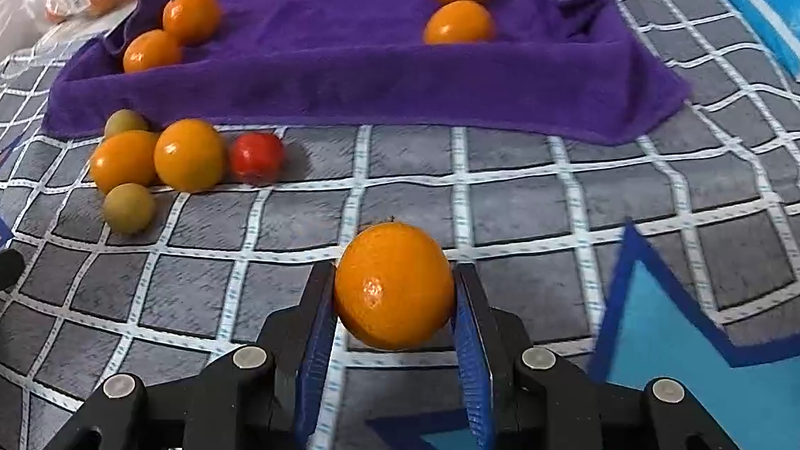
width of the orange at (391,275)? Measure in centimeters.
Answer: Maybe 2.9cm.
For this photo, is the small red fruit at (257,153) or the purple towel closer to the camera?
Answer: That's the small red fruit.
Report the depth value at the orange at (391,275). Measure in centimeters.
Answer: Maybe 10.1cm.
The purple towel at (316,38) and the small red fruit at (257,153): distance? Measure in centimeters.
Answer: Straight line: 11.3cm.
